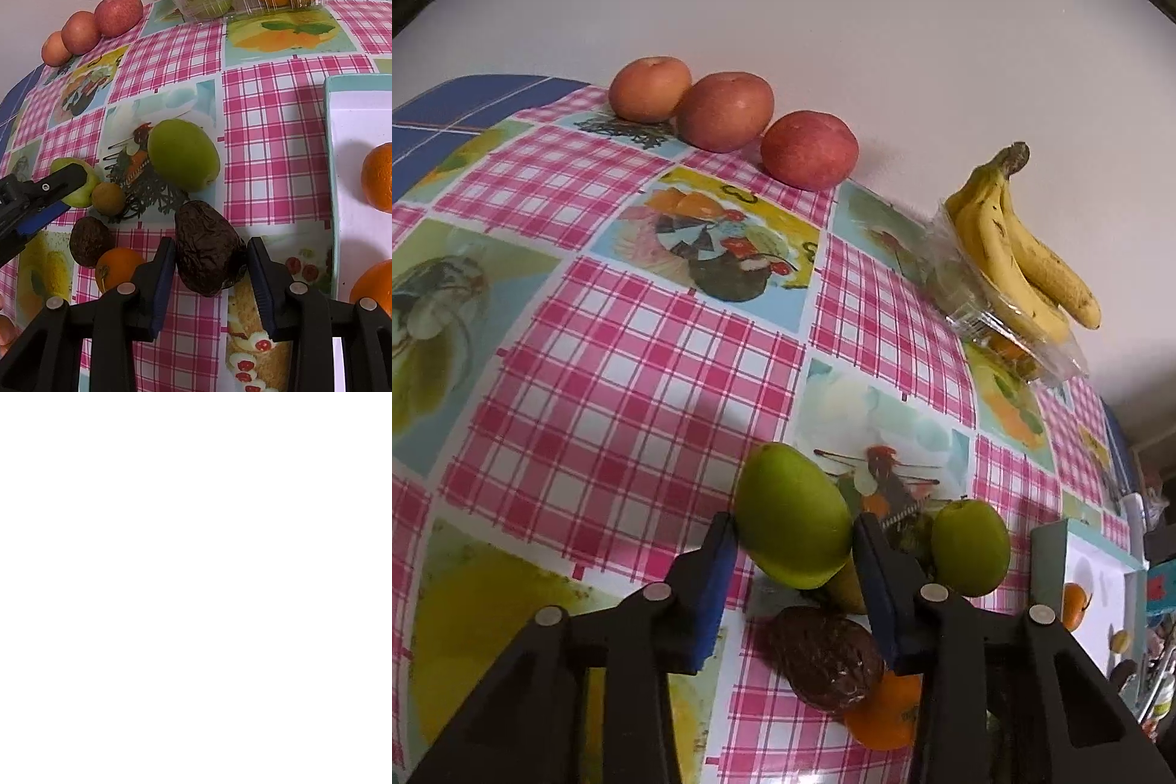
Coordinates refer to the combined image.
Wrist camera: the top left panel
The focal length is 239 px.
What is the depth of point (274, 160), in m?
0.15
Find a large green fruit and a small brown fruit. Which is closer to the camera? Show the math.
Large green fruit: at (183, 155), depth ≈ 13.1 cm
Small brown fruit: at (108, 198), depth ≈ 15.7 cm
Comparison: 13.1 < 15.7
Closer: large green fruit
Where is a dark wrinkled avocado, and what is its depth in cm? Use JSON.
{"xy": [208, 248], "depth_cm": 10.5}
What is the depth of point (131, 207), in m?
0.17
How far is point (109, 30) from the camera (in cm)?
28.3
